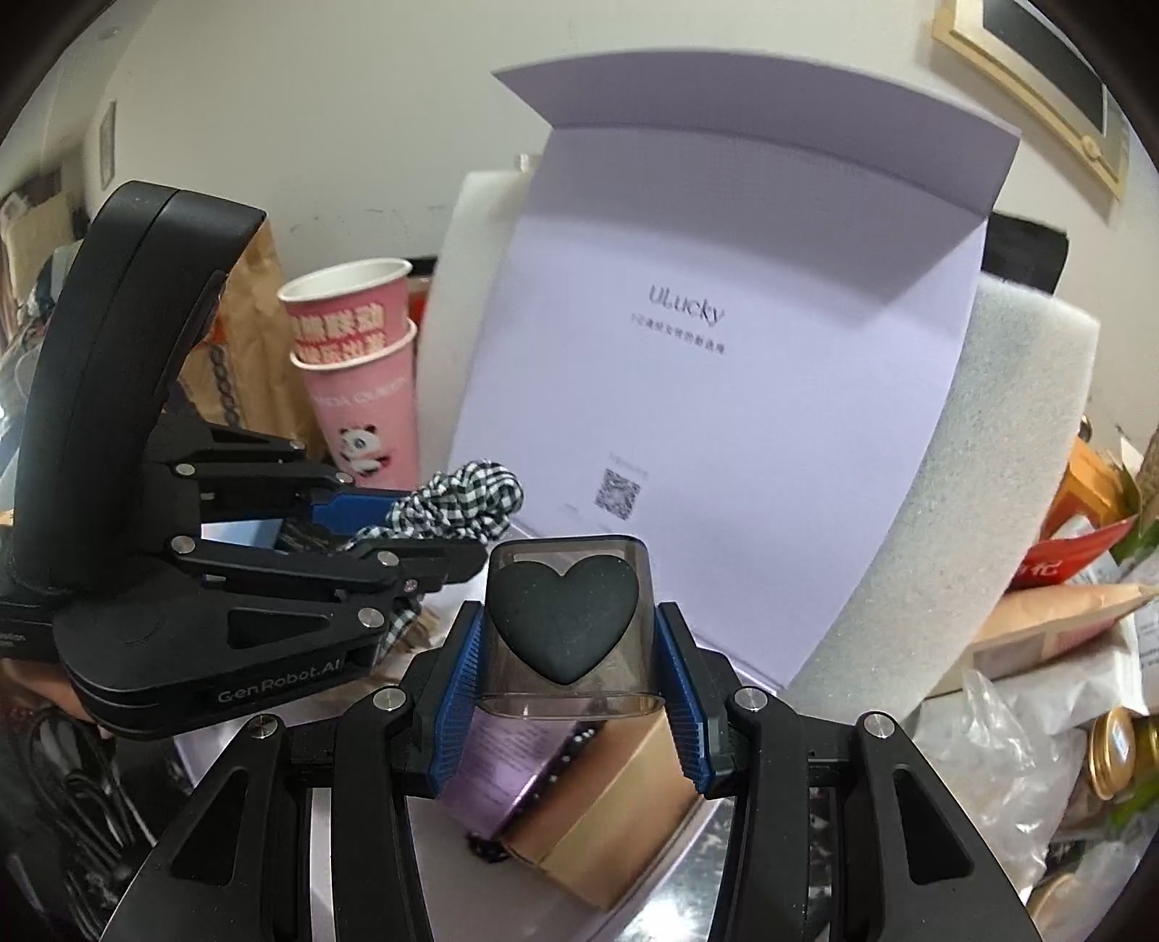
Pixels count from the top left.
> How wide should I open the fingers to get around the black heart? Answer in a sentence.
From the image, the width of the black heart is estimated at 32 millimeters.
